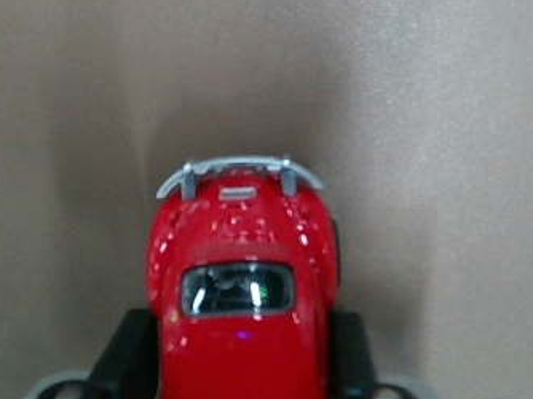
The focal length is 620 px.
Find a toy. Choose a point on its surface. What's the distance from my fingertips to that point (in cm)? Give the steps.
Where the fingertips would meet: pixel (247, 348), depth: about 16.4 cm
Toy: pixel (243, 241), depth: about 13.4 cm
Forward = object depth - fingertip depth = 13.4 - 16.4 = -3.0 cm
Right of the fingertips: about 0.1 cm
Down from the fingertips: about -3.4 cm
Total distance = sqrt(forward^2 + right^2 + down^2) = sqrt((-3.0)^2 + 0.1^2 + (-3.4)^2) = 4.5 cm
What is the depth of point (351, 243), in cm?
16.2
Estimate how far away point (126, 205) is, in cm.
15.9
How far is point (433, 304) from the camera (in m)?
0.164
